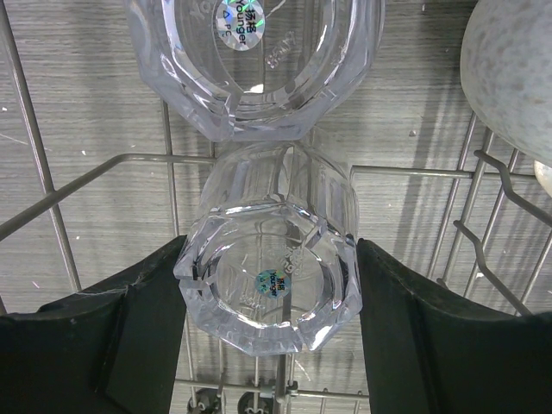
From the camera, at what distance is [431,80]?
203 millimetres

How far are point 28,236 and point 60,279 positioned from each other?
1.75 inches

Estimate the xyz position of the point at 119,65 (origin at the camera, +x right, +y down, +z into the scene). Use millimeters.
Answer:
(-98, -89, 208)

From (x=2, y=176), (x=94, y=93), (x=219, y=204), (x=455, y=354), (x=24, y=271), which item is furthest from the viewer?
(x=24, y=271)

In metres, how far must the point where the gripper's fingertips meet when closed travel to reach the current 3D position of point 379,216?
0.122

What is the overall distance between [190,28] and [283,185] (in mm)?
57

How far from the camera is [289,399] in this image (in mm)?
331

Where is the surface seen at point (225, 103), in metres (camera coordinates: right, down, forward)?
(-0.014, -0.029, 0.094)

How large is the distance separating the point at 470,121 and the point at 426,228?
3.12 inches

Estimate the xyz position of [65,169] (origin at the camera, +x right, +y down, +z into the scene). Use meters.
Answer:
(-0.152, -0.028, 0.240)

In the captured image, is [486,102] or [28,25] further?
[28,25]

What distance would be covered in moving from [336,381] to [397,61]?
282 mm

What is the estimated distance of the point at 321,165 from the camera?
0.138 metres

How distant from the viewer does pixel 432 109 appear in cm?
21.0

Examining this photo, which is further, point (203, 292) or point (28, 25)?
point (28, 25)

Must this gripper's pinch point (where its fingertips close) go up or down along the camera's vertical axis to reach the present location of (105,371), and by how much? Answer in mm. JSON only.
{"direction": "down", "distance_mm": 19}

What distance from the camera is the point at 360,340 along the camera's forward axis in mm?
297

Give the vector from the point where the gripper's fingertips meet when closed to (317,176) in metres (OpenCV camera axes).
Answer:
(0.018, -0.029, -0.019)

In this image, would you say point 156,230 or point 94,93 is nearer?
point 94,93

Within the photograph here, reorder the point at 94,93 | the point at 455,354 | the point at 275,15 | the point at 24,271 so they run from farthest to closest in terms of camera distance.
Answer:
the point at 24,271 → the point at 94,93 → the point at 275,15 → the point at 455,354

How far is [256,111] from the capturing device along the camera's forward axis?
93 millimetres

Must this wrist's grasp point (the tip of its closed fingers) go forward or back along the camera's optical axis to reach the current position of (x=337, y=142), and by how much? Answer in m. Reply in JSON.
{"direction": "forward", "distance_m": 0.073}

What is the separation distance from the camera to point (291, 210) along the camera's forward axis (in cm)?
11.1

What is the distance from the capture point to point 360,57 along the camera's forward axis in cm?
8.3

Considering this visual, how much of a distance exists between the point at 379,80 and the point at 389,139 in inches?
1.49

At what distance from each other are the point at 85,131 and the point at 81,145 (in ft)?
0.036

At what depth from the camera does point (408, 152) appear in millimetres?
223
